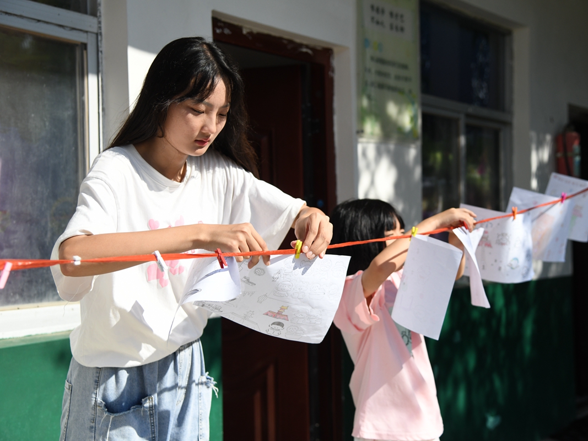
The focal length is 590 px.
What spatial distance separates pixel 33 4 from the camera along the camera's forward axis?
2294mm

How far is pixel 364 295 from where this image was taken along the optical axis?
213 centimetres

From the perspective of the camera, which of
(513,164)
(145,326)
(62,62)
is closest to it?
(145,326)

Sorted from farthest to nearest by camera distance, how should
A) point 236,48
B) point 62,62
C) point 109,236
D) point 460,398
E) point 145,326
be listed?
point 460,398 > point 236,48 > point 62,62 > point 145,326 > point 109,236

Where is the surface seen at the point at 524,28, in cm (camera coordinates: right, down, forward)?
(178, -148, 455)

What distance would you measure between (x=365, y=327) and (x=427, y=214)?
1.91m

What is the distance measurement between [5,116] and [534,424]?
4.29 meters

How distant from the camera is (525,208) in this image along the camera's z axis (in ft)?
8.34

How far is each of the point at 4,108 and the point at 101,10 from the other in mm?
570

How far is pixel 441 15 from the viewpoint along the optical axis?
4.13m

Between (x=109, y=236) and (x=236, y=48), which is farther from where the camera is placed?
(x=236, y=48)

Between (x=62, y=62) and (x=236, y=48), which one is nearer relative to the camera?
(x=62, y=62)

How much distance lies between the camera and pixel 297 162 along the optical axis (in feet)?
11.0

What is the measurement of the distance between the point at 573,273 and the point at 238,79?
4905 millimetres

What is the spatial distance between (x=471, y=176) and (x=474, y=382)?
149cm

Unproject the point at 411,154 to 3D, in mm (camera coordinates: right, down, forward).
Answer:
(711, -397, 3557)

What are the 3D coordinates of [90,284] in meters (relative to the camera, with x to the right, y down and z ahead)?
(-0.50, 0.16, 1.47)

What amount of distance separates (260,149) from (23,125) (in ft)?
4.88

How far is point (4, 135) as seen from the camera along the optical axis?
2267 mm

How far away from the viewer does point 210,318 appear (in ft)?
8.56

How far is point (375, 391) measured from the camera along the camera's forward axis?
88.0 inches

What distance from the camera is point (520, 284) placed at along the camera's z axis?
172 inches

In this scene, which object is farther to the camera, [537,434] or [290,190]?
[537,434]
